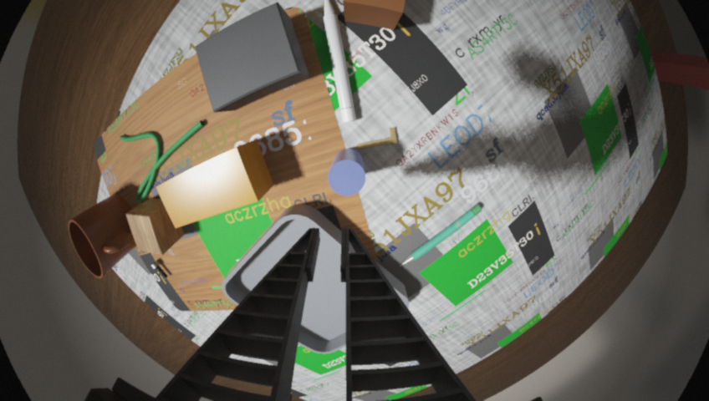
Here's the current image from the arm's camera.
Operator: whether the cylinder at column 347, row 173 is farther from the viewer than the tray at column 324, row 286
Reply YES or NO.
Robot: NO.
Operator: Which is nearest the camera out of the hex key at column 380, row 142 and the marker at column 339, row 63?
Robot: The marker.
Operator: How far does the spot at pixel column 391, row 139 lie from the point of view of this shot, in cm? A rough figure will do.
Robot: Roughly 20 cm.
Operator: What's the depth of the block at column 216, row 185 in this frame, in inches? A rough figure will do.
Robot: Roughly 7 in.
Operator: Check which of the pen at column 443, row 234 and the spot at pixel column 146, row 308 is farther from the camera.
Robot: The spot at pixel column 146, row 308.
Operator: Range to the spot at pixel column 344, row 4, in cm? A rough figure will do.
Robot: Roughly 13 cm.
